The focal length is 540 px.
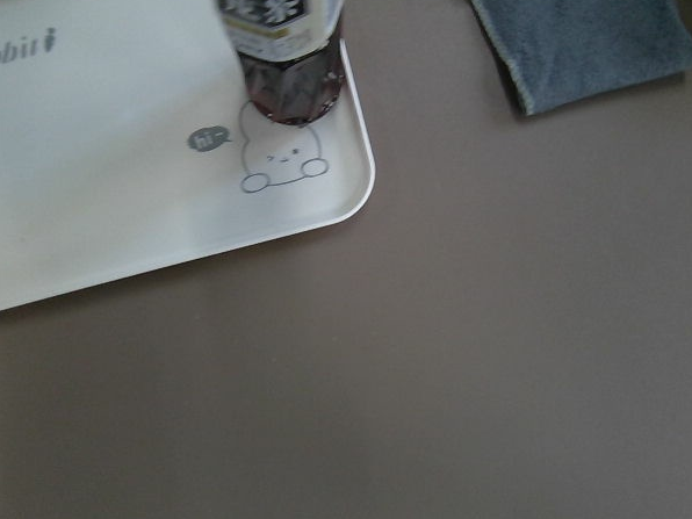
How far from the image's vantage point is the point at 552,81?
0.366m

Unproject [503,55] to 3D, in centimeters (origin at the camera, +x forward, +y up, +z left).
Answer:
(36.7, 14.0, -10.8)

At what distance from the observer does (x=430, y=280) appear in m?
0.362

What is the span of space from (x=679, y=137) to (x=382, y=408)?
0.906 ft

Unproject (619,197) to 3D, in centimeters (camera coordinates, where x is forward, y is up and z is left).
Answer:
(36.4, 4.2, -18.7)

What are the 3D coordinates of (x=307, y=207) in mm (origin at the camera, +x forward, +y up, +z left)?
(368, 36, 27)

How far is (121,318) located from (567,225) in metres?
0.309

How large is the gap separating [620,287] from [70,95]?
40.3cm

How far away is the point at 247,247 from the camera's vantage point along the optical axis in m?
0.367

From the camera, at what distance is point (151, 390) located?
0.360 m

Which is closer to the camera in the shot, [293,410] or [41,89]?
[293,410]

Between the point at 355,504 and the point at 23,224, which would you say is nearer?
the point at 355,504

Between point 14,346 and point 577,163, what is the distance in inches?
15.88

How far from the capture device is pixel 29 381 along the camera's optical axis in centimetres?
36.2

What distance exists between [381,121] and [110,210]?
196mm

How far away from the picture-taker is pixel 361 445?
352 millimetres

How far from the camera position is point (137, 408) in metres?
0.359

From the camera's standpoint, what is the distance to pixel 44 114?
0.379 metres

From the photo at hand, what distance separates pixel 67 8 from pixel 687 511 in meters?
0.546

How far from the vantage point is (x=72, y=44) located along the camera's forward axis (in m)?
0.384
